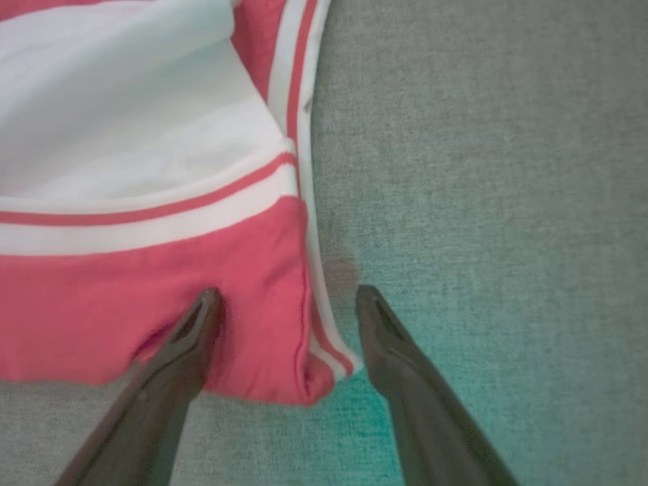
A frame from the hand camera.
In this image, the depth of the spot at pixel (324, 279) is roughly 11.1 centimeters.
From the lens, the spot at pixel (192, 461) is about 10.4 centimeters away.
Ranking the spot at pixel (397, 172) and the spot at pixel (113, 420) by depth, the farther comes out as the spot at pixel (397, 172).
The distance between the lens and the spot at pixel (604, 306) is 11.4 centimeters.
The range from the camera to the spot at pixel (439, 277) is 11.3 centimeters.
